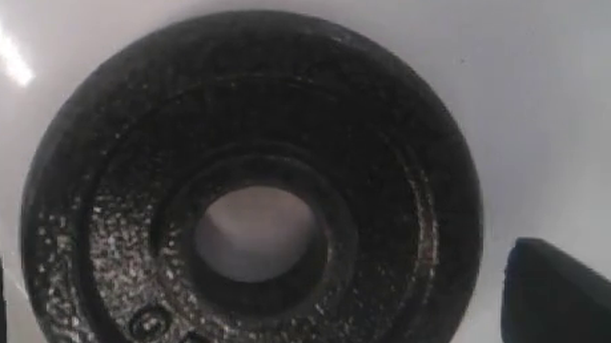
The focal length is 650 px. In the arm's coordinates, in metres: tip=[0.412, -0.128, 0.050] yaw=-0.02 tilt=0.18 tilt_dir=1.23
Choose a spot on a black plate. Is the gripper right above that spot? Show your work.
Black plate: at (252, 228)
Where the gripper would land: (247, 235)
Error right in the picture ≈ 0.001 m
Error up in the picture ≈ 0.002 m
Picture right, in the arm's axes = (cos(yaw), sin(yaw)) = (cos(-0.02), sin(-0.02)) = (1.000, -0.020)
Picture up, in the arm's axes = (-sin(yaw), cos(yaw)) = (0.020, 1.000)
Move = error right × picture right + error up × picture up = 0.001 × (1.000, -0.020) + 0.002 × (0.020, 1.000) = (0.001, 0.002) m
Goal = tip + move = (0.412, -0.128) + (0.001, 0.002) = (0.413, -0.126) m
Distance to move = √(0.001² + 0.002²) = 0.002 m
Lined up (within 0.02 m)? 0.002 < 0.02, so yes
